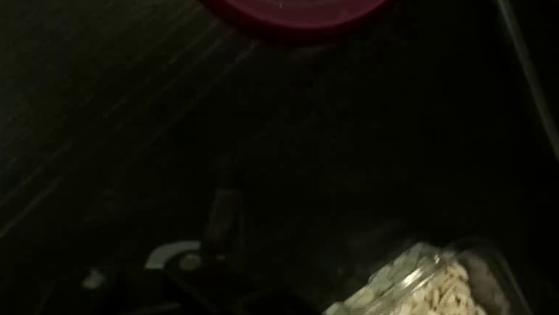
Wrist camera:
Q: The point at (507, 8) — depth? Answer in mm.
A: 370 millimetres
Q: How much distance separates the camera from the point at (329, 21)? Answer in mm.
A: 348 millimetres
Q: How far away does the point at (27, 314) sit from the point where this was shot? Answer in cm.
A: 35.3 centimetres
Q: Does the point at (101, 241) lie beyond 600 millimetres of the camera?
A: No
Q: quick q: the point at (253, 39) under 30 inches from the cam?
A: Yes
